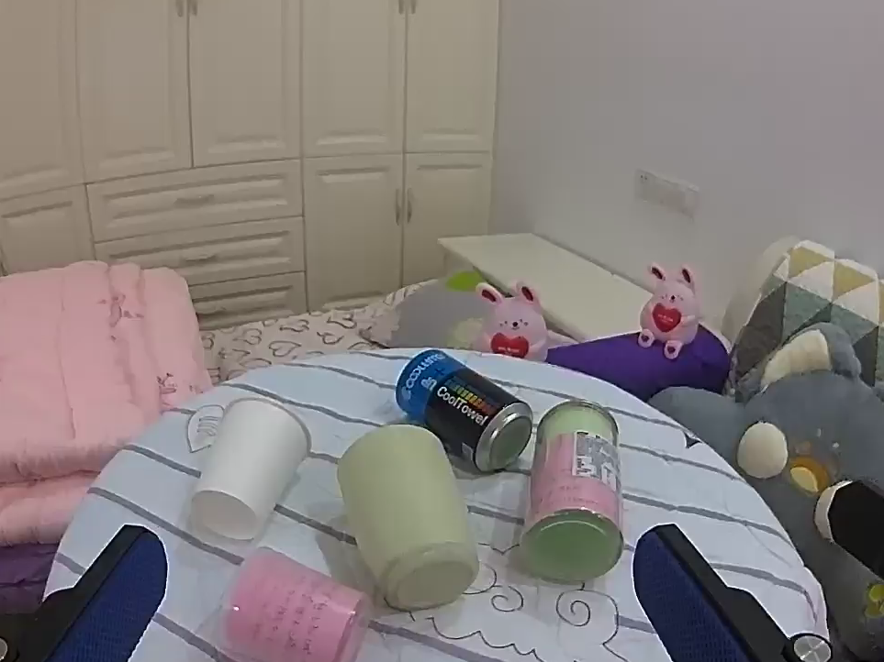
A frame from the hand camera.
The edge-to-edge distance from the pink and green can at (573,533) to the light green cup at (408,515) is 37mm.
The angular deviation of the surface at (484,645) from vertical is 90 deg.
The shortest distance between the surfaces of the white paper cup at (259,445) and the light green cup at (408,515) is 42mm.
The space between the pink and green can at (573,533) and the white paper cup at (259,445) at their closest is 159mm.
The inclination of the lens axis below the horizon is 24 deg.
